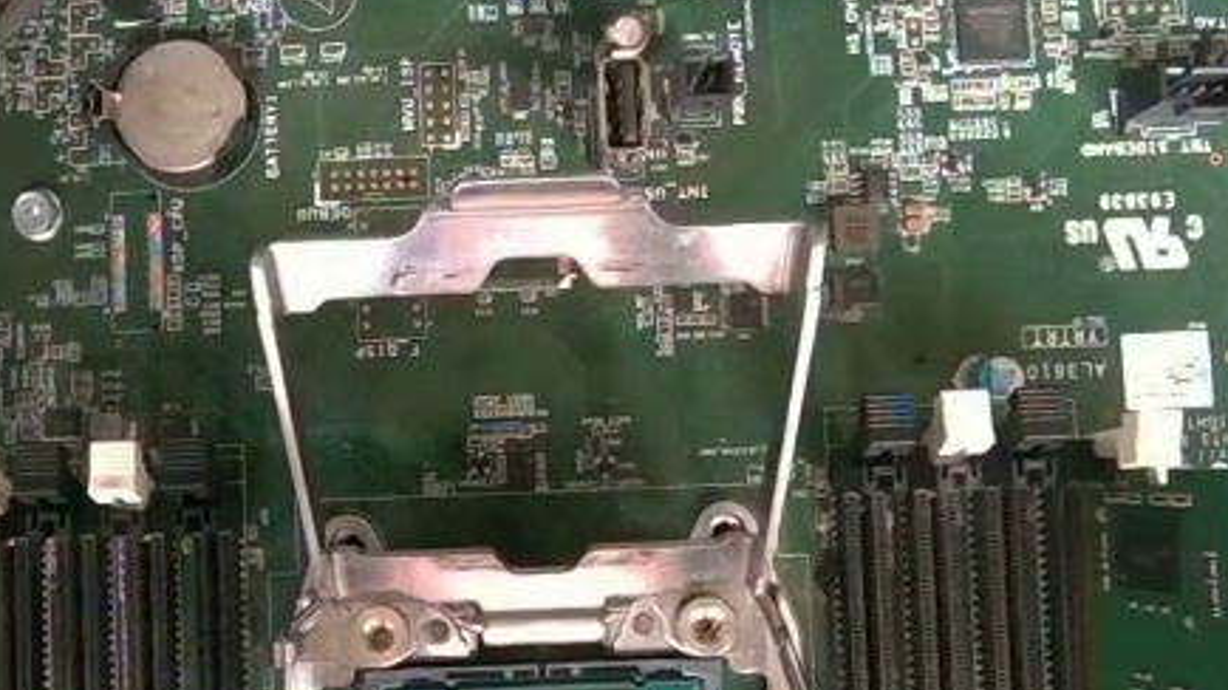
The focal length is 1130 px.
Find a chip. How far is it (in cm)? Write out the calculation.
Location: (997, 12)
Edge pixels: (956, 29), (1032, 25)
Span in the image = √((1032 - 956)² + (29 - 25)²) = 76 px
Actual span ≈ 1.1 cm
Distance = focal length × actual span / span in the image = 1130 × 1.1 / 76 = 16.4 cm
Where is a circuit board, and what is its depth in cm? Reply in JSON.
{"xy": [983, 108], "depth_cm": 16.8}
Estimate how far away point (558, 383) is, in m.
0.168
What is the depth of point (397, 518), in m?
0.167
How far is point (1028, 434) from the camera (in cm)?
15.4
